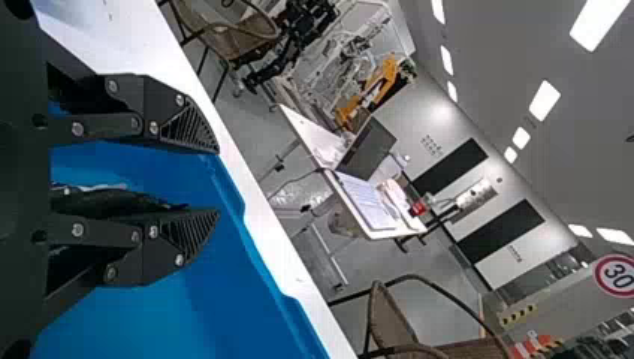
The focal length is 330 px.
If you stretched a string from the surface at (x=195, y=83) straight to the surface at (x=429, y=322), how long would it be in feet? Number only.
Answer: 13.1
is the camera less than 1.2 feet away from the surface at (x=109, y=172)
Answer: yes
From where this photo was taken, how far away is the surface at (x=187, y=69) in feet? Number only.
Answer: 1.9
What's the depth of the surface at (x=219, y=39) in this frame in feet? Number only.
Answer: 6.7
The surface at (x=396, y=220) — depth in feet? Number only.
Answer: 4.8
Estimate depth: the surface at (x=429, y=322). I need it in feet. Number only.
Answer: 12.4
